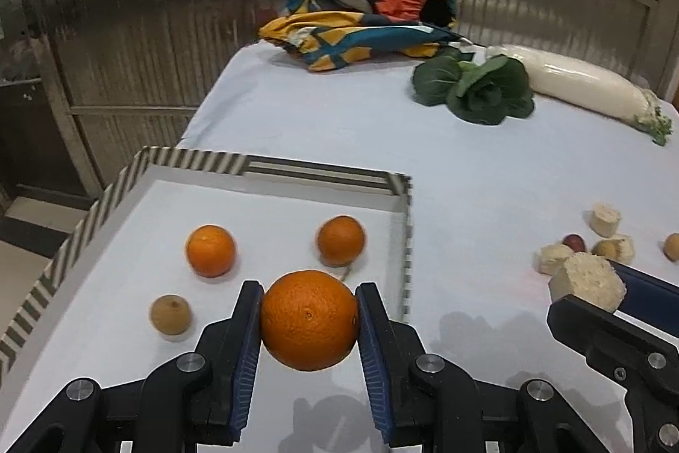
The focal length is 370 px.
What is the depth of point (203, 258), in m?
0.23
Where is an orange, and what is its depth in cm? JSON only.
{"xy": [309, 329], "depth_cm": 10.1}
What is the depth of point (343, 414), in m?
0.18
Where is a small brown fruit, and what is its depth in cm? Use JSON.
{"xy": [170, 313], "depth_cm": 20.0}
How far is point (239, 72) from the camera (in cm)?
50.6
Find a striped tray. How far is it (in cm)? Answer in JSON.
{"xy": [191, 163], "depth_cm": 29.9}
